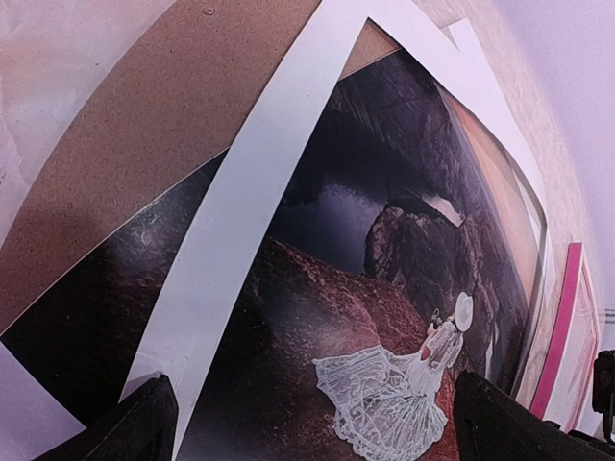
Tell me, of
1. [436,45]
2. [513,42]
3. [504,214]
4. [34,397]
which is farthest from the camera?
[513,42]

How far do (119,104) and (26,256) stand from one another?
0.186 feet

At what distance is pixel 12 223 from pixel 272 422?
11.5 cm

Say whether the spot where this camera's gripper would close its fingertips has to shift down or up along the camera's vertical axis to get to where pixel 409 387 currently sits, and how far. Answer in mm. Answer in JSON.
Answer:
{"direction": "down", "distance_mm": 32}

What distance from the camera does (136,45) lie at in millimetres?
97

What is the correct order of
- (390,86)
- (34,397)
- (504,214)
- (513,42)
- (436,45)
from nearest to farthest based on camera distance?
(34,397)
(390,86)
(436,45)
(504,214)
(513,42)

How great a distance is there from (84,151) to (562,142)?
53.2 centimetres

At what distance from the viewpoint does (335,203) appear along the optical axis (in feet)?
0.456

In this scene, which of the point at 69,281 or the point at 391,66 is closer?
the point at 69,281

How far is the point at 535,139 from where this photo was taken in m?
0.301

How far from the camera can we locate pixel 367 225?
14.8 centimetres

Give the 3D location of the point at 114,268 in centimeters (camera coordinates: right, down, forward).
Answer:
(-5.9, 1.1, 9.2)

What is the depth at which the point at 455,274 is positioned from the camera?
186 millimetres

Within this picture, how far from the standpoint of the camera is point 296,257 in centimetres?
12.7

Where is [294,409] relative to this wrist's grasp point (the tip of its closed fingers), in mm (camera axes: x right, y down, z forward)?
(-7, 20, 28)

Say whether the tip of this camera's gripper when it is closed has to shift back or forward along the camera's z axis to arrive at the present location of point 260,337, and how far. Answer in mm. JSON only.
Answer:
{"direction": "forward", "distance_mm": 23}

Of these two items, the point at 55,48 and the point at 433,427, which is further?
the point at 433,427

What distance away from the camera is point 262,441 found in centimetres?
11.4

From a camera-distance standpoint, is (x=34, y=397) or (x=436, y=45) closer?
(x=34, y=397)

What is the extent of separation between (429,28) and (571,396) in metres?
0.605

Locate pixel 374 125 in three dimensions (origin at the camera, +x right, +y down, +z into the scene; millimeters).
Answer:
(31, -50, 155)

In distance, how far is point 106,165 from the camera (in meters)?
0.092

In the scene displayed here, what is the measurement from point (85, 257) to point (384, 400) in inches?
5.65

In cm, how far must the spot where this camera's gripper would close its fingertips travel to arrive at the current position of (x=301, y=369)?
3.2

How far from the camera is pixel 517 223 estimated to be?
24.4cm

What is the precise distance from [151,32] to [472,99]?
8.35 inches

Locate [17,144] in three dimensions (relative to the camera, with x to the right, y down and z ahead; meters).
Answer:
(-0.091, -0.027, 0.076)
